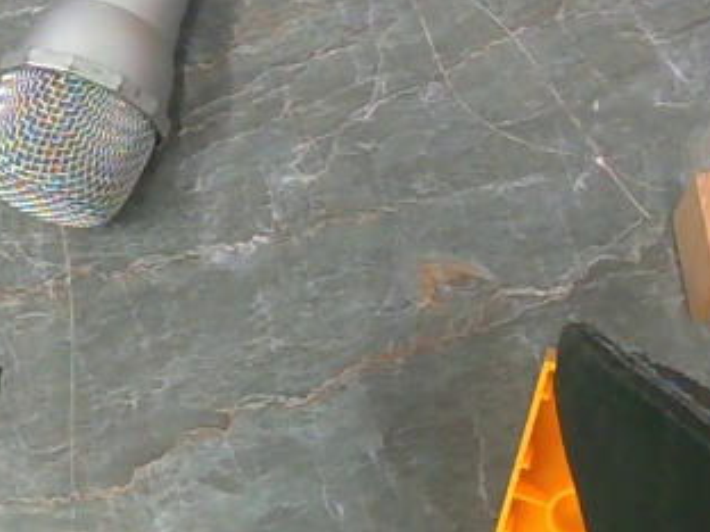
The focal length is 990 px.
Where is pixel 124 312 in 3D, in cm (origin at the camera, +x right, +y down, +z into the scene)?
(-6.6, 1.3, 27.6)

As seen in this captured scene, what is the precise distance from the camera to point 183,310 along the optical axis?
0.899 ft

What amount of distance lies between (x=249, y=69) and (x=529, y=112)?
0.275 ft

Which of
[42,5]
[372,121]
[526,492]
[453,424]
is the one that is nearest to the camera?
[526,492]

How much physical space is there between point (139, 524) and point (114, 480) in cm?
1.4

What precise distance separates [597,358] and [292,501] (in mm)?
140

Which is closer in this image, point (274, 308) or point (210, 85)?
point (274, 308)

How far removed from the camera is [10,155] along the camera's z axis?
9.79 inches

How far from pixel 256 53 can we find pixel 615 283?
12.4cm

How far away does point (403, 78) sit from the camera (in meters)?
0.288

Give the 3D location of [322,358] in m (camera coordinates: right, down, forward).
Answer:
(-0.009, 0.025, 0.266)

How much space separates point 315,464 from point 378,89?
0.357ft

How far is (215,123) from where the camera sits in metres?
0.290

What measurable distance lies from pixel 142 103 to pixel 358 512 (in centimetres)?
12.0

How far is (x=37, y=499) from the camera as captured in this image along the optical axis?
262 mm

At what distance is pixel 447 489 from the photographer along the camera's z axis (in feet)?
0.827

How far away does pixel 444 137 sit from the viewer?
0.281 m

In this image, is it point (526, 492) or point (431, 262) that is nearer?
point (526, 492)

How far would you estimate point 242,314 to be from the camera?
271 mm

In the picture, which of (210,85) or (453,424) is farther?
(210,85)

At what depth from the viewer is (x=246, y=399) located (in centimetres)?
26.4

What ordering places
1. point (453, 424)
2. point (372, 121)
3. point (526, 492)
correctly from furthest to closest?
point (372, 121) > point (453, 424) > point (526, 492)

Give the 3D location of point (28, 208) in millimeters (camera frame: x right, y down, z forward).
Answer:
(-90, -16, 263)
